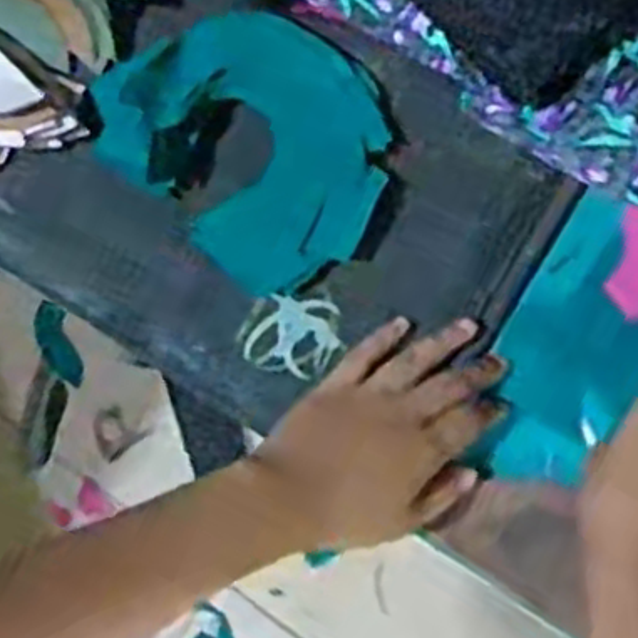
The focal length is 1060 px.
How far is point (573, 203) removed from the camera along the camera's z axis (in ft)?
1.94

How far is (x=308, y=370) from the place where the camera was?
0.56 metres

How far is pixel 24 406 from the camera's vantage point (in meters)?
1.16

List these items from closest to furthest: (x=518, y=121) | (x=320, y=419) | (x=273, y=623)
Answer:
(x=518, y=121), (x=320, y=419), (x=273, y=623)

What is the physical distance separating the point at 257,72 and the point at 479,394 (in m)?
0.21

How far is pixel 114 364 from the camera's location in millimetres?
1169

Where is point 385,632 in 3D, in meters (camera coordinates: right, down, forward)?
(0.069, 0.332, 1.165)

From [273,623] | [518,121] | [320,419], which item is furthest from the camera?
[273,623]

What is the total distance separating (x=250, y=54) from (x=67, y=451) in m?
0.70

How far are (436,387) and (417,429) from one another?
27 mm

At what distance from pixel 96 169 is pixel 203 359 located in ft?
0.38

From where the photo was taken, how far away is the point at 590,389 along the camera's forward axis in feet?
1.88

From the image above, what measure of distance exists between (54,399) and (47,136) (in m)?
0.65

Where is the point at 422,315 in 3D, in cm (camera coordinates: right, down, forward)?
(5.4, -0.2, 56.6)

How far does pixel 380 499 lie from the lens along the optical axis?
50.2 cm

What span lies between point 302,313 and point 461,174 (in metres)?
0.12

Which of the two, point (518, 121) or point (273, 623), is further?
point (273, 623)

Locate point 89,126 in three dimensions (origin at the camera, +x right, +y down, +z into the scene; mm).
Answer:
(-124, -105, 560)

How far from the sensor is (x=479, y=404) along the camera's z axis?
0.54 metres

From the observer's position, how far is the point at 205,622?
1.14m

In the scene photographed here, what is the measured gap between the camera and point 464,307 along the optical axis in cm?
56.7

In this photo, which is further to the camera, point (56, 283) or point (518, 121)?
point (56, 283)

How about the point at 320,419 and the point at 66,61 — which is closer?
the point at 320,419
